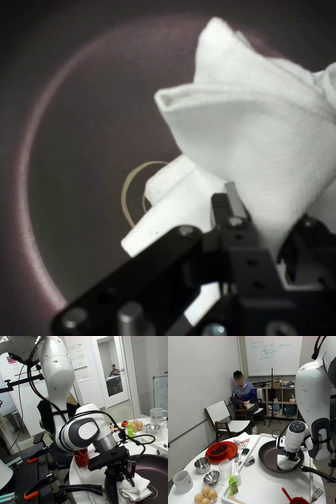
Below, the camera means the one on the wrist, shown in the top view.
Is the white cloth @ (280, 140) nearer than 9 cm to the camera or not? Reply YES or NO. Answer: NO
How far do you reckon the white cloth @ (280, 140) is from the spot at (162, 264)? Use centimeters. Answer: About 6.6 cm.
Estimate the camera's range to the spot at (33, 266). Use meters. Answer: About 0.271 m from the camera.
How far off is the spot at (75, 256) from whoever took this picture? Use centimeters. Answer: Somewhere near 25.9 cm.
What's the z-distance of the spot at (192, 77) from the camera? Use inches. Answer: About 8.2 in.
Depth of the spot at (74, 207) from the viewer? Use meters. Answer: Roughly 0.255 m.
